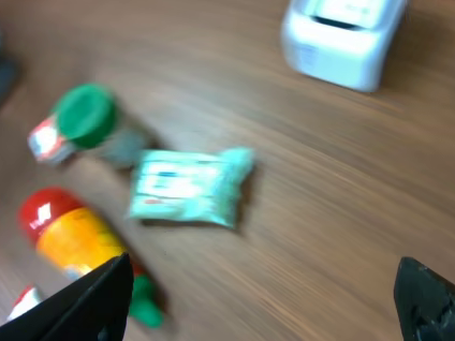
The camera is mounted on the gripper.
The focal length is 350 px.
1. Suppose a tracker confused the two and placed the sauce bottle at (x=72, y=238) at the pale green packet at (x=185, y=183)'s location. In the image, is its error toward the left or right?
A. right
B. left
A
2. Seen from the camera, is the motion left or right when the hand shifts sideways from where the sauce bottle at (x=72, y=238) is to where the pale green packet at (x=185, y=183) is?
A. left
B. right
B
